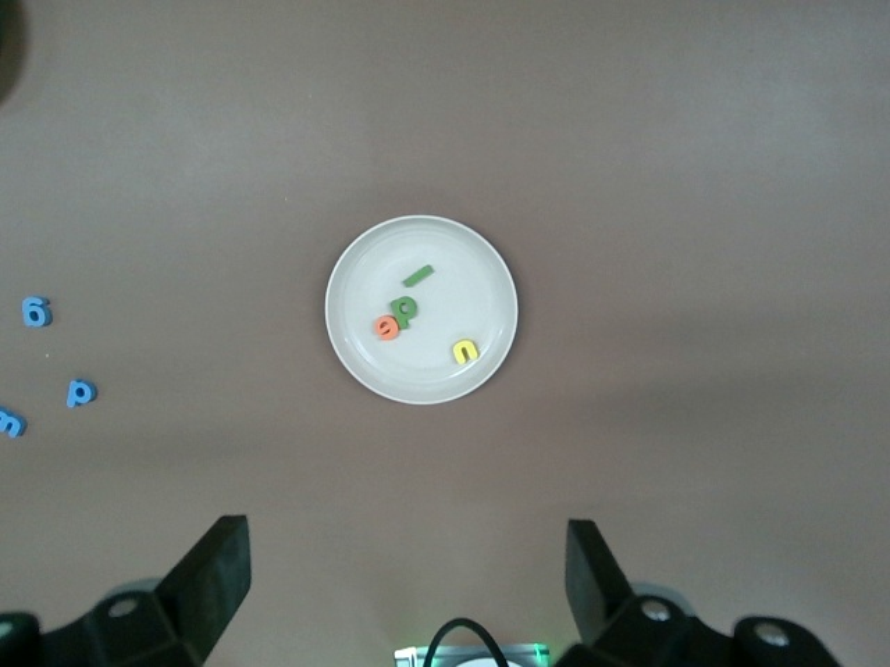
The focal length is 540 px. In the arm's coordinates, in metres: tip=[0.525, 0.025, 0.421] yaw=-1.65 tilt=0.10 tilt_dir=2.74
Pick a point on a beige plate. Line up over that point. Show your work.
Beige plate: at (366, 366)
Spot straight below the gripper: (446, 310)
Gap right in the image ≈ -0.087 m
Gap up in the image ≈ -0.058 m
Image right, in the arm's axes = (cos(yaw), sin(yaw)) = (cos(-1.65), sin(-1.65)) = (-0.079, -0.997)
Image up, in the arm's axes = (-sin(yaw), cos(yaw)) = (0.997, -0.079)
Move = gap right · image right + gap up · image up = -0.087 · (-0.079, -0.997) + (-0.058) · (0.997, -0.079) = (-0.051, 0.091) m
Goal = tip + move = (0.525, 0.025) + (-0.051, 0.091) = (0.474, 0.116) m
Length of the move = √((-0.051)² + 0.091²) = 0.104 m
Lined up before the move (within 0.02 m)? 0.104 ≥ 0.02, so no
